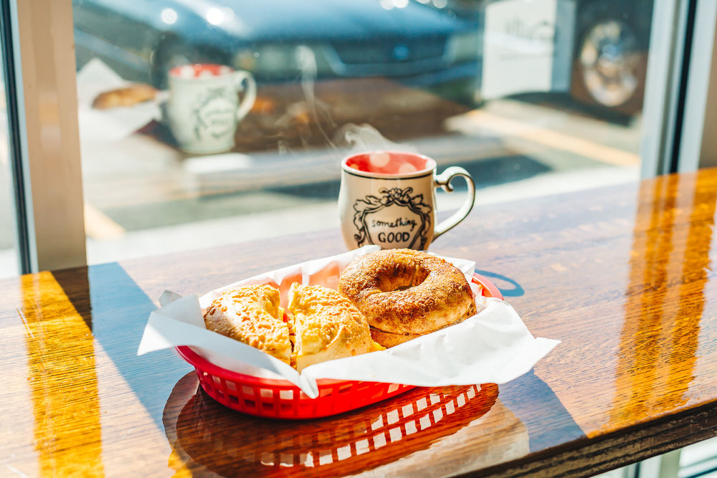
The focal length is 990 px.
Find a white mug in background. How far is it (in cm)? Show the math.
Location: (396, 200)
Opposite edges: (338, 201), (475, 197)
Span in pixels = sqrt((475 - 338)**2 + (201 - 197)**2) = 137 px
Actual span ~ 12.6 cm
Distance = focal length * actual span / span in pixels = 990 * 12.6 / 137 = 91.1 cm
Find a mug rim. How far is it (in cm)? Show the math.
Location: (390, 175)
Opposite edges: (341, 165), (437, 166)
Span in pixels = sqrt((437 - 341)**2 + (166 - 165)**2) = 96 px
Actual span ~ 8.9 cm
Distance = focal length * actual span / span in pixels = 990 * 8.9 / 96 = 91.8 cm
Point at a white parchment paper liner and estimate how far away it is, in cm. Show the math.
Location: (401, 363)
Opposite edges: (145, 326), (550, 349)
Span in pixels = sqrt((550 - 145)**2 + (349 - 326)**2) = 406 px
Actual span ~ 29.6 cm
Distance = focal length * actual span / span in pixels = 990 * 29.6 / 406 = 72.2 cm
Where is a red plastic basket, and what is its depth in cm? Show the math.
Location: (291, 394)
Opposite edges: (208, 394), (500, 297)
Span in pixels = sqrt((500 - 208)**2 + (394 - 297)**2) = 308 px
Actual span ~ 22.0 cm
Distance = focal length * actual span / span in pixels = 990 * 22.0 / 308 = 70.7 cm
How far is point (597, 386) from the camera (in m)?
0.752
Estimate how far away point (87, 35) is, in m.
1.200
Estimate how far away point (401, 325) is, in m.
0.757
